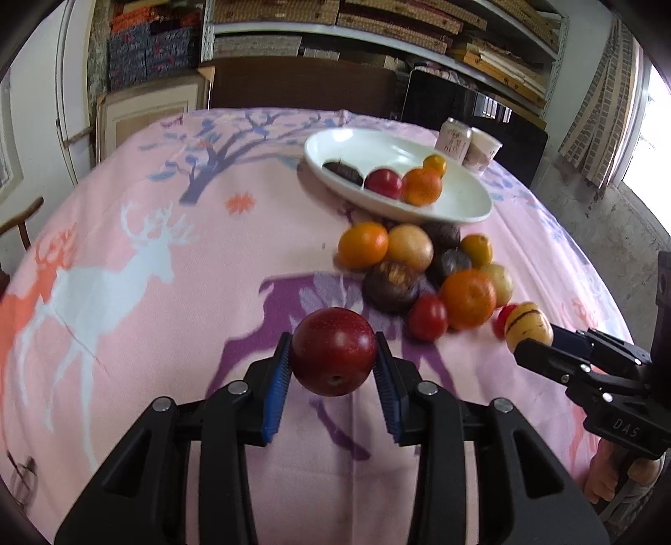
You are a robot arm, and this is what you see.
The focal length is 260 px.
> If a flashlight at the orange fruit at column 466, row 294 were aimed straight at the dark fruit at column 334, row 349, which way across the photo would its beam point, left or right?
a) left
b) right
a
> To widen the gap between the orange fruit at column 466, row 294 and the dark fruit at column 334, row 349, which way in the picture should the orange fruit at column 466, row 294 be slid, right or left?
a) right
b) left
a
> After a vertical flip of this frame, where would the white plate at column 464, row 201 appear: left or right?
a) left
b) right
b
